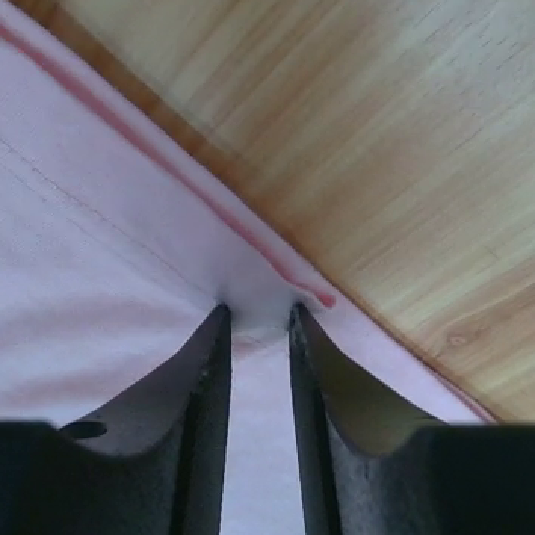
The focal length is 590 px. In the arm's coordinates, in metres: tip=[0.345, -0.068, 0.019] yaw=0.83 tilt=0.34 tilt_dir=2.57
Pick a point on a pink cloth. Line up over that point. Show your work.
Pink cloth: pixel (8, 245)
Where the gripper would land: (261, 319)
Error right in the picture: about -0.061 m
Error up in the picture: about 0.021 m
Picture right, in the arm's axes = (cos(yaw), sin(yaw)) = (cos(0.83), sin(0.83)) = (0.675, 0.738)
Picture up, in the arm's axes = (-sin(yaw), cos(yaw)) = (-0.738, 0.675)
Move = error right * picture right + error up * picture up = -0.061 * (0.675, 0.738) + 0.021 * (-0.738, 0.675) = (-0.057, -0.031) m
New position = tip + move = (0.345, -0.068) + (-0.057, -0.031) = (0.288, -0.099) m
Length of the move = sqrt((-0.057)^2 + (-0.031)^2) = 0.065 m
Already lined up (within 0.02 m)? 0.065 >= 0.02, so no
